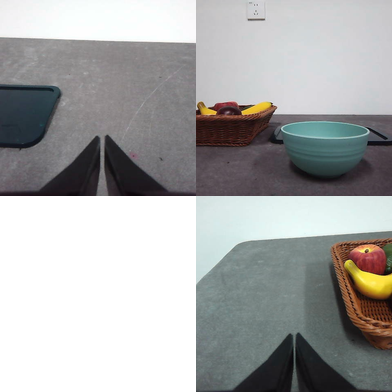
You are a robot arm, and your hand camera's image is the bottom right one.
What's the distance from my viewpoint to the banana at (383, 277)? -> About 299 mm from the camera.
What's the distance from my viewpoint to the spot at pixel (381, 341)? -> About 226 mm from the camera.
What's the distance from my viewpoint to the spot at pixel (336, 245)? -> About 418 mm from the camera.
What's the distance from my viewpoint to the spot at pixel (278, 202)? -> About 647 mm from the camera.
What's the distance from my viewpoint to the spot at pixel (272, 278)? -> About 442 mm from the camera.
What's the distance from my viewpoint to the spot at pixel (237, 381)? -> About 226 mm from the camera.
